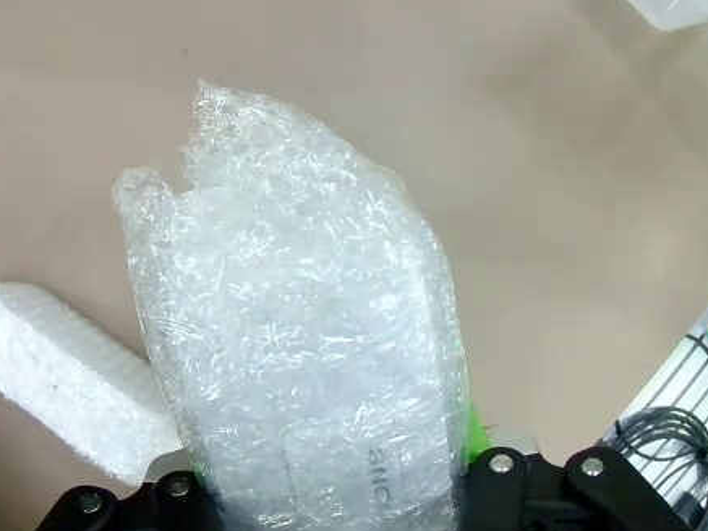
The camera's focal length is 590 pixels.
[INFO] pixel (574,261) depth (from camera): 16.2 inches
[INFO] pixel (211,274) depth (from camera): 3.8 inches
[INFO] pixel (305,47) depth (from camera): 15.0 inches
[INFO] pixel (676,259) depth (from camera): 16.6 inches
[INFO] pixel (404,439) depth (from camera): 4.1 inches
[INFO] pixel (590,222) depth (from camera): 16.2 inches
